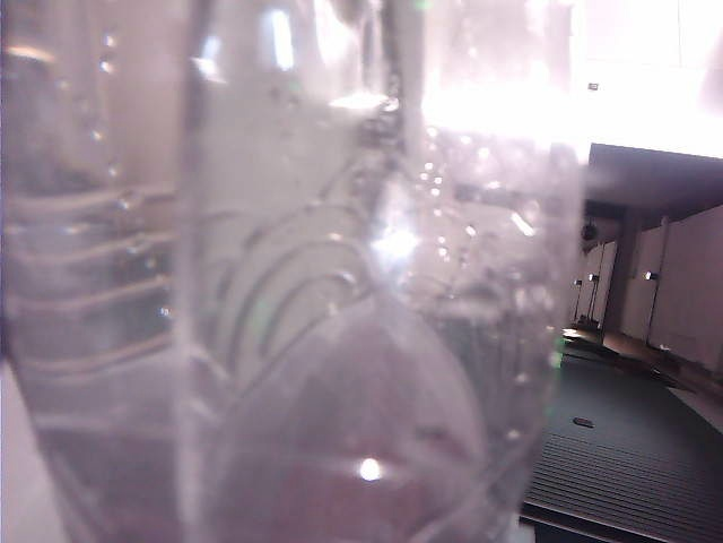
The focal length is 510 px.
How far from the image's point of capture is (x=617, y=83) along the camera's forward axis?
3727 millimetres

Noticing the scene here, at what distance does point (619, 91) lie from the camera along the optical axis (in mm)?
3729

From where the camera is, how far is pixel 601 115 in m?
3.822
